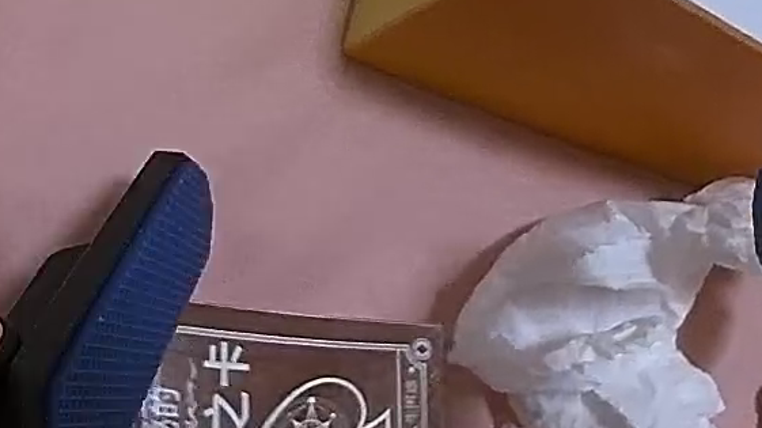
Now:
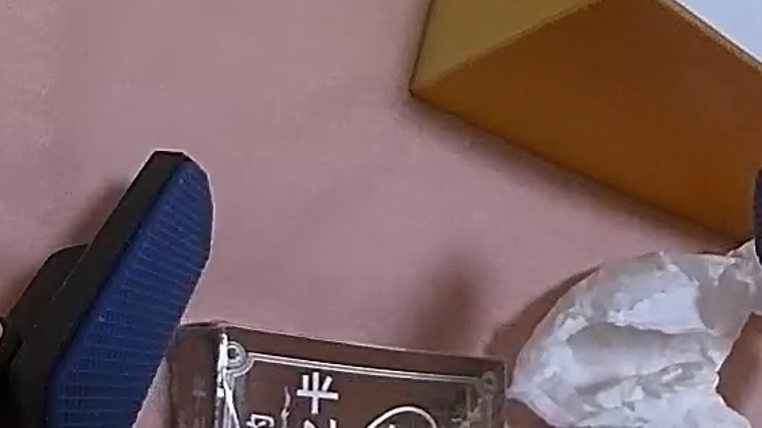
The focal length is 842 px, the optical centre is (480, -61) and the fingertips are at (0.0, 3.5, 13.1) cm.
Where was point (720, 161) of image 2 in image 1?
[670, 105]
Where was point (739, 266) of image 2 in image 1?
[693, 215]
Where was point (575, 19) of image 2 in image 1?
out of view
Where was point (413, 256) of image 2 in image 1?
[342, 218]
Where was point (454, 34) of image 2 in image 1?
out of view
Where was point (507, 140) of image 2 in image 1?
[439, 94]
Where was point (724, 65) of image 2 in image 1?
[667, 14]
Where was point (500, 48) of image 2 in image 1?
[430, 5]
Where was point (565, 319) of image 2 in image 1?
[507, 278]
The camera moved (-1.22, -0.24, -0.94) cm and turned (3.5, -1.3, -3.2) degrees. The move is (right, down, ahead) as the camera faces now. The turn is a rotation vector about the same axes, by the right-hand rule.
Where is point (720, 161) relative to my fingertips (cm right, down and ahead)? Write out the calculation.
In image 1: (670, 105)
Lens distortion: too large to triangulate
Depth by eye ≈ 16.6 cm
Right of the camera ≈ 5.0 cm
Down from the camera ≈ 4.6 cm
Offset = (right, down, depth) − fingertips = (5.0, 4.6, 16.6) − (0.0, 3.5, 13.1) = (5.0, 1.1, 3.5) cm
Would the fingertips close on that exact spot? no
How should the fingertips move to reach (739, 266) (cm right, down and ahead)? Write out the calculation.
In image 1: (693, 215)
Lens distortion: too large to triangulate
Depth by eye ≈ 15.7 cm
Right of the camera ≈ 5.3 cm
Down from the camera ≈ 6.7 cm
Offset = (right, down, depth) − fingertips = (5.3, 6.7, 15.7) − (0.0, 3.5, 13.1) = (5.3, 3.2, 2.6) cm
Would the fingertips close on that exact spot? no
